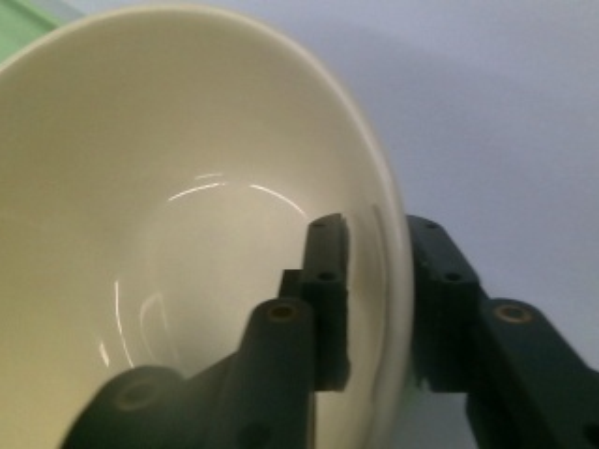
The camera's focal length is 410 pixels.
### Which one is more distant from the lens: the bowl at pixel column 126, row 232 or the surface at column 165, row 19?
The bowl at pixel column 126, row 232.

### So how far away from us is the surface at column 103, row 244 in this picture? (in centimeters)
11.4 cm.

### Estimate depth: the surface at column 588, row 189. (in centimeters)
11.1 cm.

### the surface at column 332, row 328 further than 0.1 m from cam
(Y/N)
N.

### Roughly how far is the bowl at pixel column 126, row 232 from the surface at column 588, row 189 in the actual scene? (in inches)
5.2 in.

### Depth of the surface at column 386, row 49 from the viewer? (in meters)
0.143 m.

